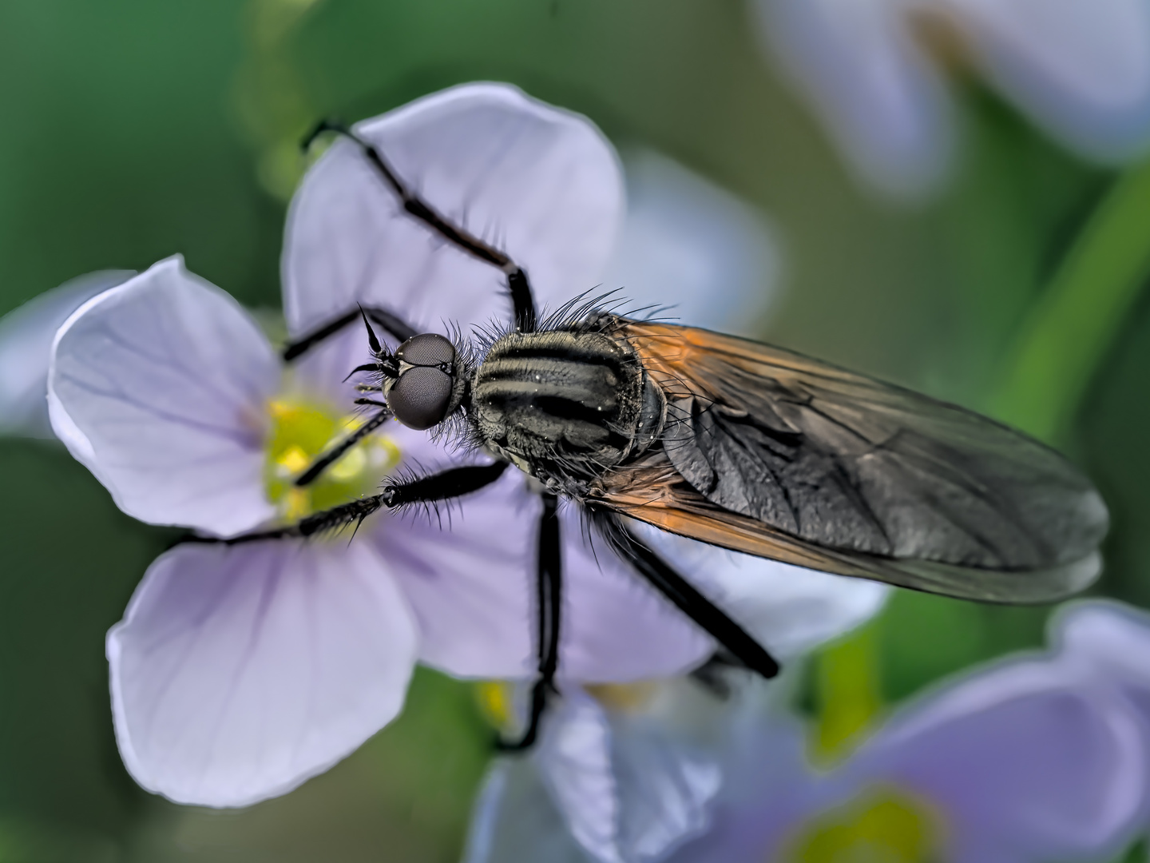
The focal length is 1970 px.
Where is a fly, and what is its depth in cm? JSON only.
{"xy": [711, 457], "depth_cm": 3.6}
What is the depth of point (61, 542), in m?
0.036
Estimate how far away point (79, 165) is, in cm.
3.8
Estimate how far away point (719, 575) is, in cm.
3.6
